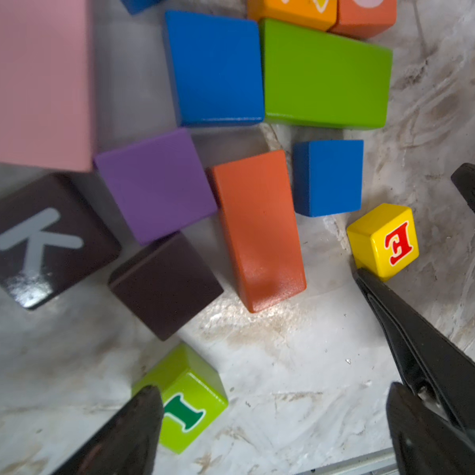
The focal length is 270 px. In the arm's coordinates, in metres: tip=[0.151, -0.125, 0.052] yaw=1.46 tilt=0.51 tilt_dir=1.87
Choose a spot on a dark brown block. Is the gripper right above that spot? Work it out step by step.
Dark brown block: at (166, 284)
Where the gripper would land: (236, 334)
Error right in the picture ≈ -0.029 m
Error up in the picture ≈ 0.036 m
Picture right, in the arm's axes = (cos(yaw), sin(yaw)) = (cos(1.46), sin(1.46)) = (0.111, 0.994)
Picture up, in the arm's axes = (-sin(yaw), cos(yaw)) = (-0.994, 0.111)
Move = error right × picture right + error up × picture up = -0.029 × (0.111, 0.994) + 0.036 × (-0.994, 0.111) = (-0.039, -0.025) m
Target = tip + move = (0.151, -0.125) + (-0.039, -0.025) = (0.112, -0.150) m
Distance to move = √((-0.039)² + (-0.025)²) = 0.046 m
Lined up (within 0.02 m)? 0.046 ≥ 0.02, so no
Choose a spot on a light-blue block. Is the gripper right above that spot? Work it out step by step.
Light-blue block: at (214, 45)
Where the gripper would land: (236, 334)
Error right in the picture ≈ -0.008 m
Error up in the picture ≈ 0.109 m
Picture right, in the arm's axes = (cos(yaw), sin(yaw)) = (cos(1.46), sin(1.46)) = (0.111, 0.994)
Picture up, in the arm's axes = (-sin(yaw), cos(yaw)) = (-0.994, 0.111)
Move = error right × picture right + error up × picture up = -0.008 × (0.111, 0.994) + 0.109 × (-0.994, 0.111) = (-0.109, 0.004) m
Target = tip + move = (0.151, -0.125) + (-0.109, 0.004) = (0.042, -0.121) m
Distance to move = √((-0.109)² + 0.004²) = 0.109 m
Lined up (within 0.02 m)? 0.109 ≥ 0.02, so no
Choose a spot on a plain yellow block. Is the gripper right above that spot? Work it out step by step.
Plain yellow block: at (383, 234)
Where the gripper would land: (236, 334)
Error right in the picture ≈ 0.070 m
Error up in the picture ≈ 0.044 m
Picture right, in the arm's axes = (cos(yaw), sin(yaw)) = (cos(1.46), sin(1.46)) = (0.111, 0.994)
Picture up, in the arm's axes = (-sin(yaw), cos(yaw)) = (-0.994, 0.111)
Move = error right × picture right + error up × picture up = 0.070 × (0.111, 0.994) + 0.044 × (-0.994, 0.111) = (-0.036, 0.074) m
Target = tip + move = (0.151, -0.125) + (-0.036, 0.074) = (0.115, -0.051) m
Distance to move = √((-0.036)² + 0.074²) = 0.082 m
Lined up (within 0.02 m)? 0.082 ≥ 0.02, so no
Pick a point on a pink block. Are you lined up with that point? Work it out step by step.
Pink block: at (16, 46)
Where the gripper would land: (236, 334)
Error right in the picture ≈ -0.058 m
Error up in the picture ≈ 0.101 m
Picture right, in the arm's axes = (cos(yaw), sin(yaw)) = (cos(1.46), sin(1.46)) = (0.111, 0.994)
Picture up, in the arm's axes = (-sin(yaw), cos(yaw)) = (-0.994, 0.111)
Move = error right × picture right + error up × picture up = -0.058 × (0.111, 0.994) + 0.101 × (-0.994, 0.111) = (-0.107, -0.046) m
Target = tip + move = (0.151, -0.125) + (-0.107, -0.046) = (0.044, -0.171) m
Distance to move = √((-0.107)² + (-0.046)²) = 0.116 m
Lined up (within 0.02 m)? 0.116 ≥ 0.02, so no
